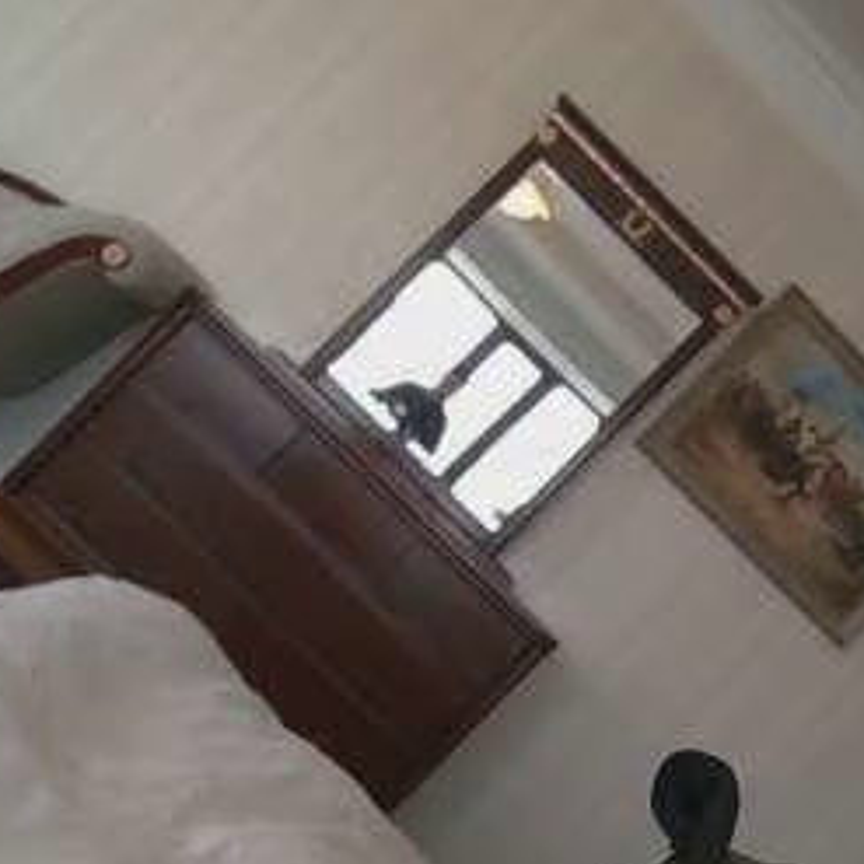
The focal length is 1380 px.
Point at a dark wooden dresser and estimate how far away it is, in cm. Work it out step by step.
Location: (204, 477)
Edge pixels: (98, 389), (488, 708)
Size in pixels = sqrt((488 - 98)^2 + (708 - 389)^2) = 504 px
True size ≈ 111.9 cm
Distance = focal length * true size / size in pixels = 1380 * 111.9 / 504 = 306.4 cm
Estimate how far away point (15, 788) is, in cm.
91.8
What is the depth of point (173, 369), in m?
3.064
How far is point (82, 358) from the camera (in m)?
3.183
